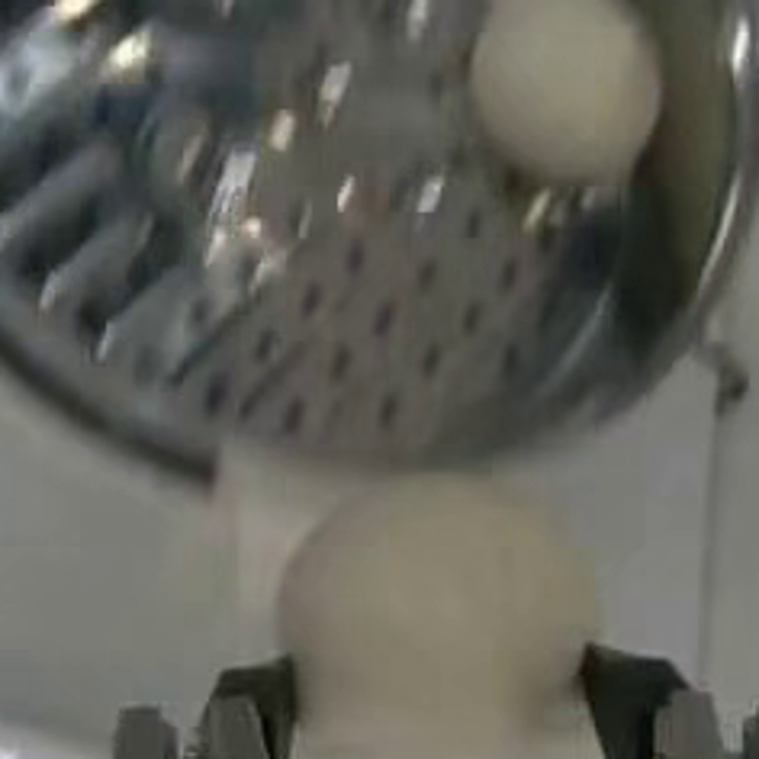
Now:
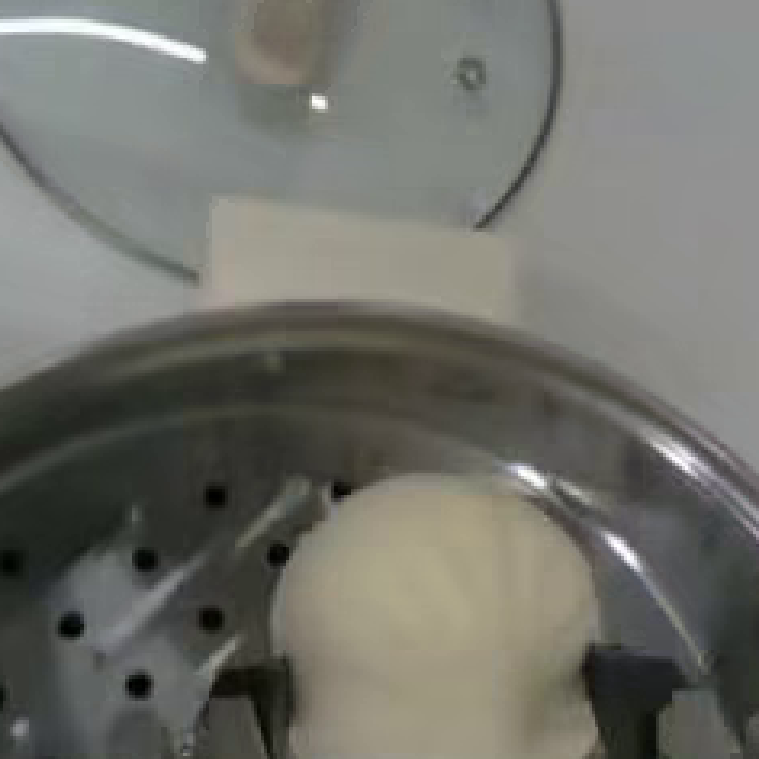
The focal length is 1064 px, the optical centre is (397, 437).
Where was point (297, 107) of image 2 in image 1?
out of view
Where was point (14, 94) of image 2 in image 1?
out of view
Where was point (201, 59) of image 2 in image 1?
out of view
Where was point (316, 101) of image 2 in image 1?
out of view
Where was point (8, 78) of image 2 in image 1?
out of view
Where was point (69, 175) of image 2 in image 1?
out of view
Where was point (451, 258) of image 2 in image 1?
out of view
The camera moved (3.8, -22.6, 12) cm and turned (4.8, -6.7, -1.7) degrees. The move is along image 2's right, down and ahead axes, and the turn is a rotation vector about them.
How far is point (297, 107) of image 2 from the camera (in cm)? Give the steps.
In image 1: out of view, so can't triangulate
Depth by eye ≈ 48.1 cm
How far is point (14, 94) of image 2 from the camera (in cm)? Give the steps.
In image 1: out of view, so can't triangulate
Depth by eye ≈ 44.5 cm
